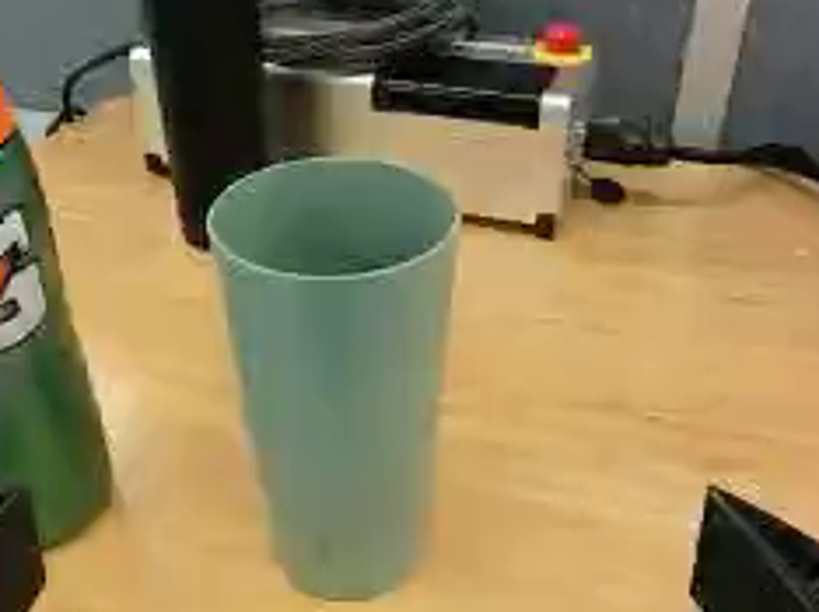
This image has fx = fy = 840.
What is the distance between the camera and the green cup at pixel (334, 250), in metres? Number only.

0.333

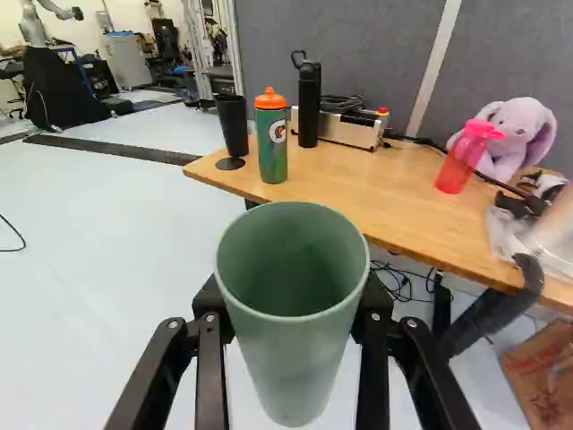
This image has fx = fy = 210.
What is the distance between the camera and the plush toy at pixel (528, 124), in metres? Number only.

0.487

